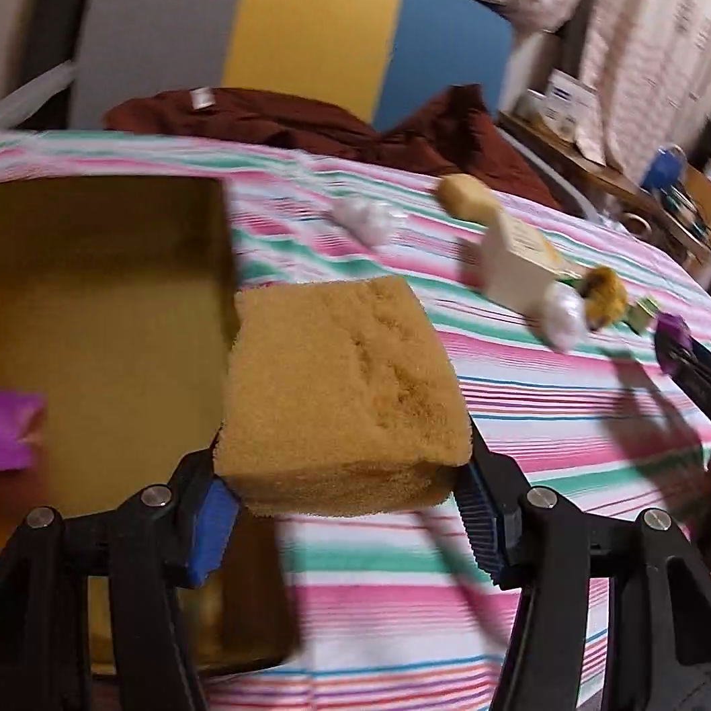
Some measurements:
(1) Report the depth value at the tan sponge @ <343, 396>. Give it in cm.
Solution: Its depth is about 10 centimetres.
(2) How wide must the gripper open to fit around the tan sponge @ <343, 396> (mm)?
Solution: Somewhere near 60 millimetres.
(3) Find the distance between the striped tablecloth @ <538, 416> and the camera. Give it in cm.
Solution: The striped tablecloth @ <538, 416> sits about 25 centimetres away.
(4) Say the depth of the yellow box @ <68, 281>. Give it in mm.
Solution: I'd estimate 229 millimetres.
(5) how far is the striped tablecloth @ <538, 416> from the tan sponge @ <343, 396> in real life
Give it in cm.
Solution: Around 20 centimetres, point to point.
